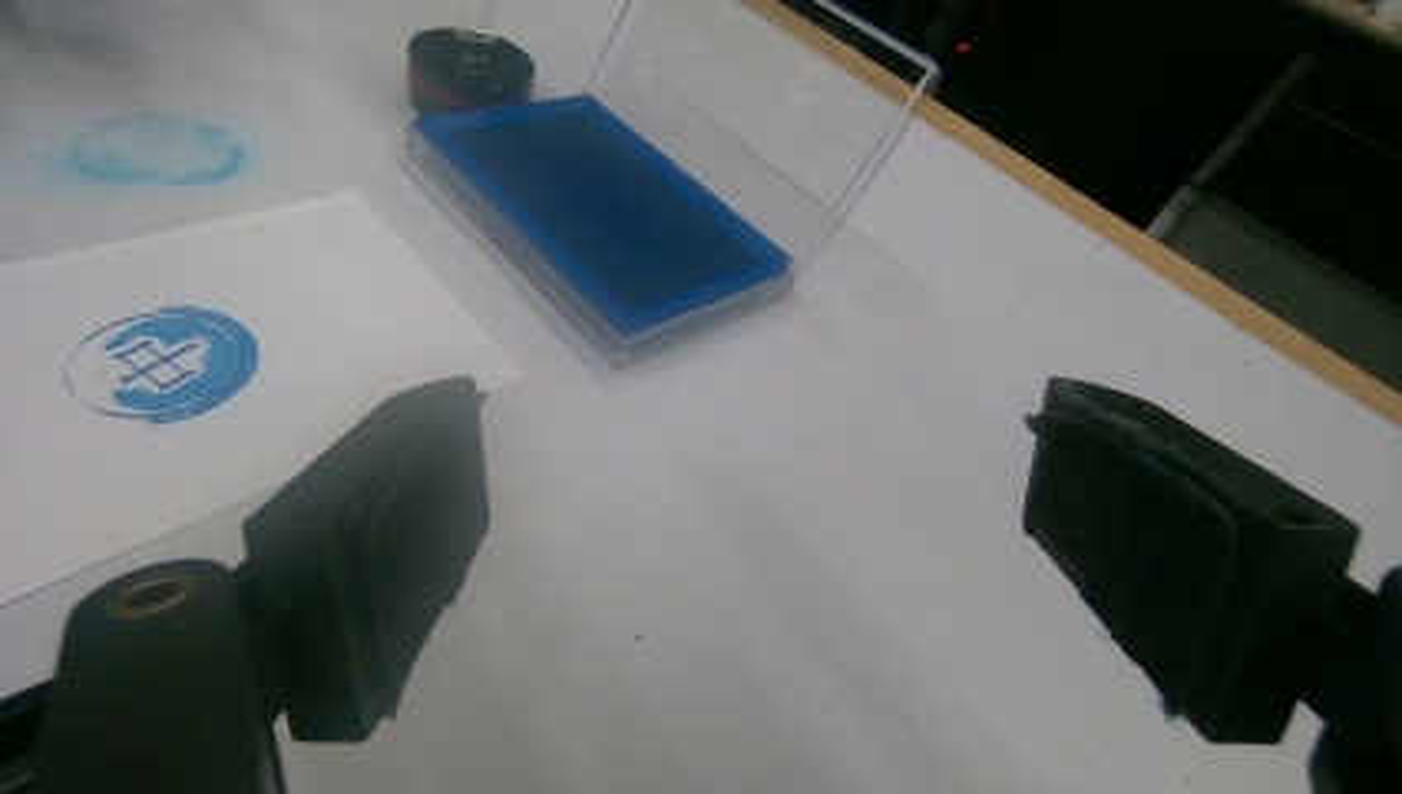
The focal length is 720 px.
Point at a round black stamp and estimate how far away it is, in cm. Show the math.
Location: (471, 67)
Edge pixels: (408, 69), (534, 69)
Size in pixels = 534 - 408 = 126 px
Real size: about 5.1 cm
Depth = focal length * real size / size in pixels = 720 * 5.1 / 126 = 29.1 cm
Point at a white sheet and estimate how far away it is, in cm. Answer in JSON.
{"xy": [200, 448], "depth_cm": 17.7}
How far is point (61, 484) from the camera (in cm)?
16.3
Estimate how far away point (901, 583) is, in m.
0.205
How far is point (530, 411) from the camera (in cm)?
21.2
